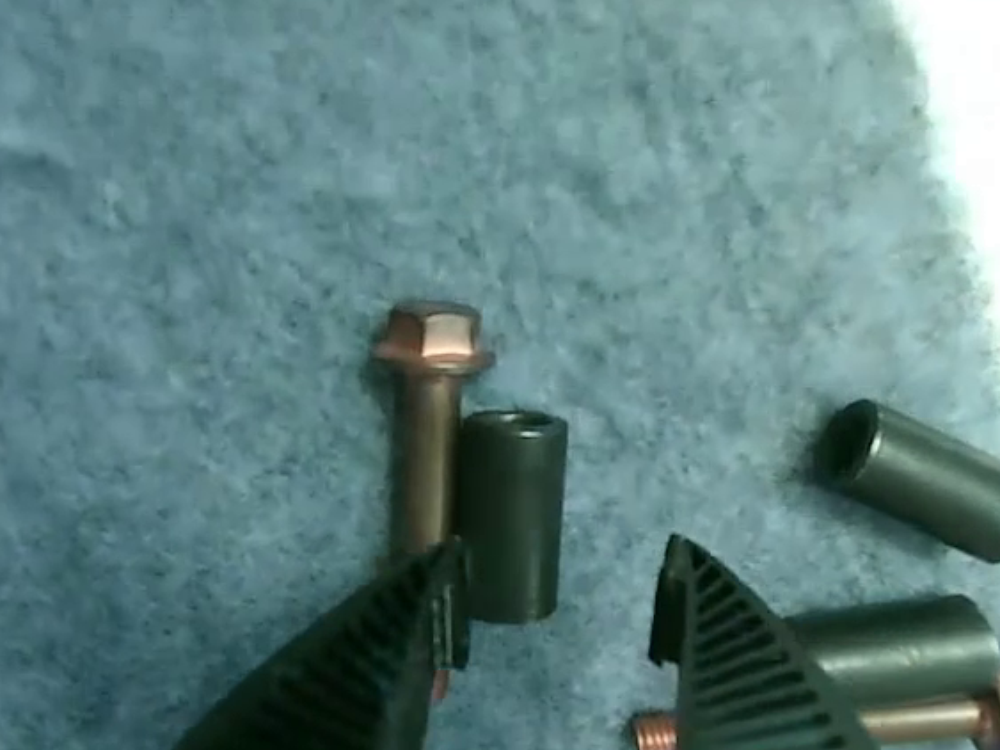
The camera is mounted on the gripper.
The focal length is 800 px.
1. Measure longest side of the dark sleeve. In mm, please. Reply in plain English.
Best guess, 37 mm.
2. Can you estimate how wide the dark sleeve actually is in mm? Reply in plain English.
Just about 19 mm.
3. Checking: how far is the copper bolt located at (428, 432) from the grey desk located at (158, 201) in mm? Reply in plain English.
Approximately 60 mm.
